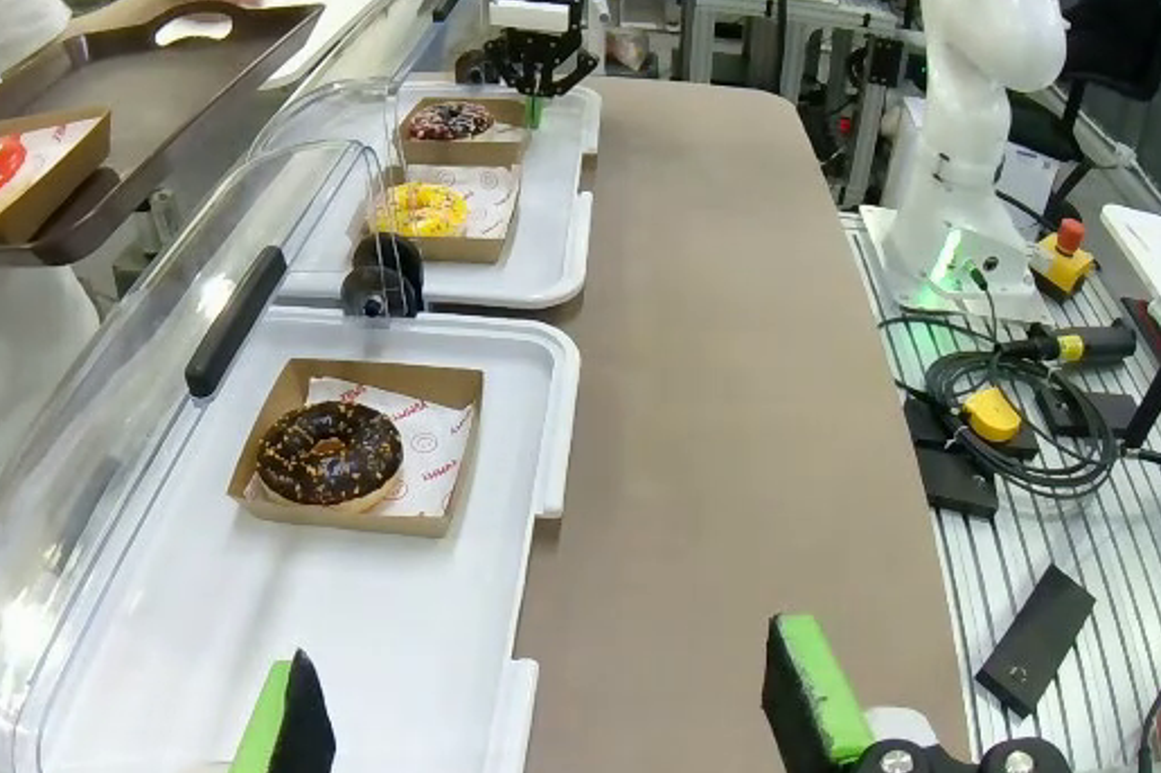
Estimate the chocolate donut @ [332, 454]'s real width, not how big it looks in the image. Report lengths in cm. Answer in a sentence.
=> The width of the chocolate donut @ [332, 454] is 9 centimetres.
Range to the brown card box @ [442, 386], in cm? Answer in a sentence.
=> Relative to the camera, the brown card box @ [442, 386] sits at a depth of 56 centimetres.
